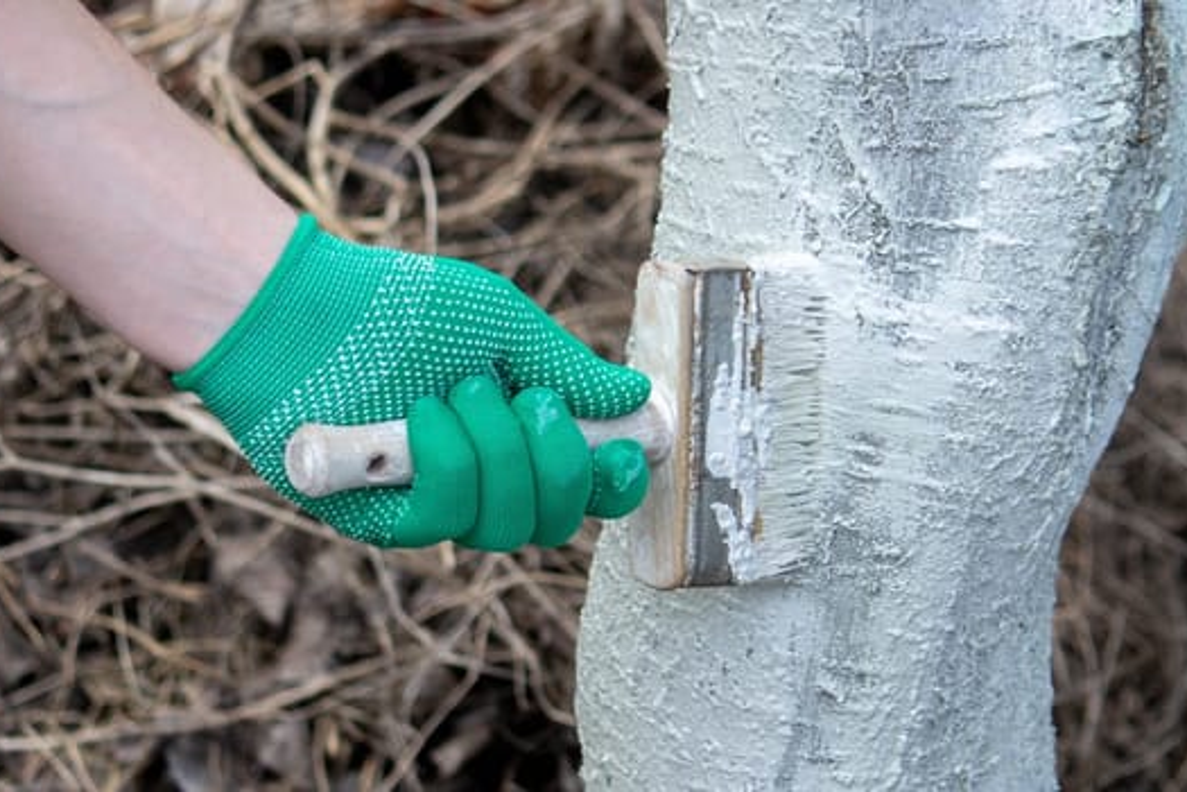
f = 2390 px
What's the grasp width for the wooden brush handle seen at (390,451)?
[A] 2.0 centimeters
[B] 1.0 centimeters
[A] 2.0 centimeters
Could you tell me the width of the green glove seen at (405,372)?
[A] 10.4 centimeters
[B] 5.4 centimeters
[C] 20.3 centimeters
[A] 10.4 centimeters
How long is it, the paintbrush seen at (683,428)?
[A] 19.6 centimeters
[B] 9.6 centimeters
[C] 4.7 centimeters
[D] 2.3 centimeters
[A] 19.6 centimeters
The paintbrush seen at (683,428) less wide than 8 centimeters?
[A] Yes
[B] No
[B] No
